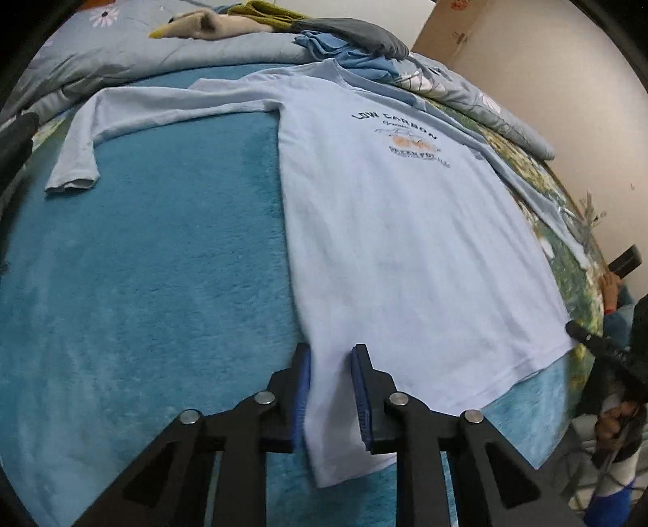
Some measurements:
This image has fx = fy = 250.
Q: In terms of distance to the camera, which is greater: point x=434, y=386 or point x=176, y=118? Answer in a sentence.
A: From the camera's viewpoint, the farther of point x=434, y=386 and point x=176, y=118 is point x=176, y=118.
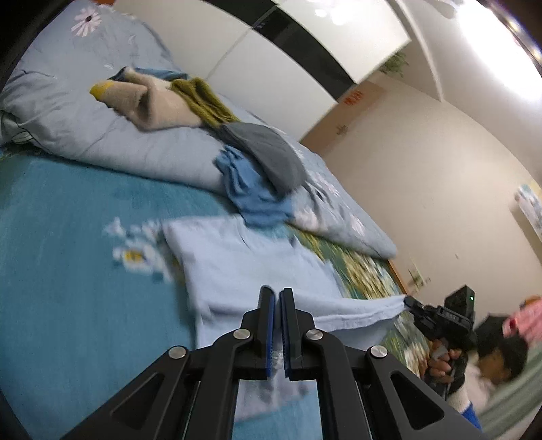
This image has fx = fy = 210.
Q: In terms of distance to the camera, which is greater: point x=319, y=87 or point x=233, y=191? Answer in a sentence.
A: From the camera's viewpoint, the farther of point x=319, y=87 and point x=233, y=191 is point x=319, y=87.
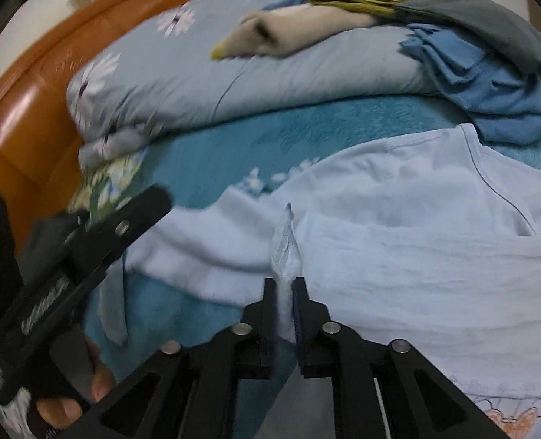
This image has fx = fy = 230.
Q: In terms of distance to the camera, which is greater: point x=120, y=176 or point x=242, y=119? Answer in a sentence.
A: From the camera's viewpoint, the farther of point x=120, y=176 and point x=242, y=119 is point x=120, y=176.
